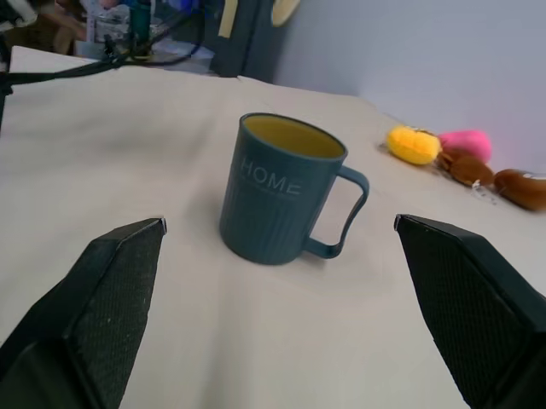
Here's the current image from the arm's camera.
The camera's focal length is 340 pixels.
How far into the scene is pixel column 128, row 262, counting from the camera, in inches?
Approximately 3.0 inches.
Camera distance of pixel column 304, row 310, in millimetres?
It's about 215 millimetres away.
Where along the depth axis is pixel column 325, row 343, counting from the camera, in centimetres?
Close to 19.7 centimetres.
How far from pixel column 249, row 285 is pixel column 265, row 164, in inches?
I'd say 3.2 inches.
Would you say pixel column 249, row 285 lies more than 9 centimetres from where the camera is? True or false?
true
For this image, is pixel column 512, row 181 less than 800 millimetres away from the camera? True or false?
true
